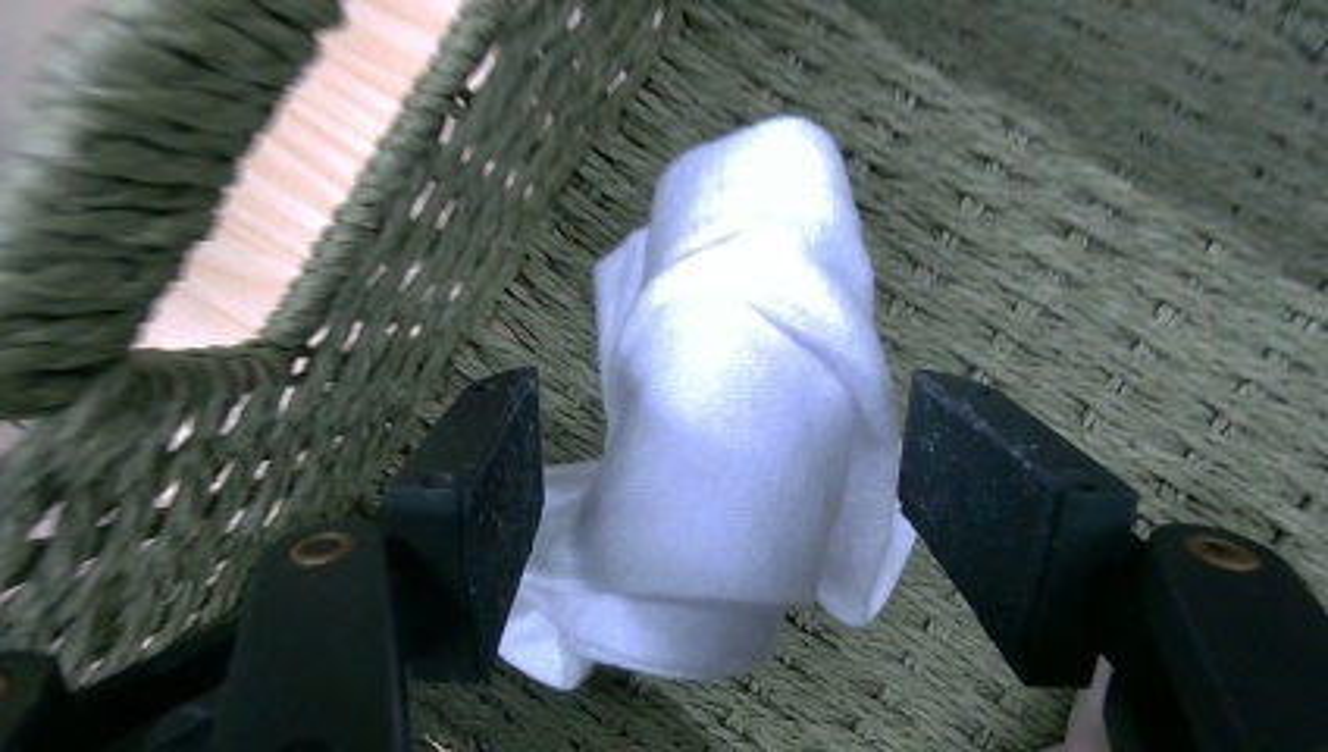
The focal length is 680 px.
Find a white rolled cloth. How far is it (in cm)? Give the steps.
Position in the image: (753, 343)
Edge pixels: (685, 676), (824, 130)
Size in pixels = √((824 - 685)² + (676 - 130)²) = 563 px
Physical size ≈ 8.7 cm
Depth = focal length · physical size / size in pixels = 680 · 8.7 / 563 = 10.5 cm
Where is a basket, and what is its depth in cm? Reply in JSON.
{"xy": [1094, 202], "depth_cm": 15.6}
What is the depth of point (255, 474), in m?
0.123
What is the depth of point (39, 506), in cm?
8.2
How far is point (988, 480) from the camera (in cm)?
8.0
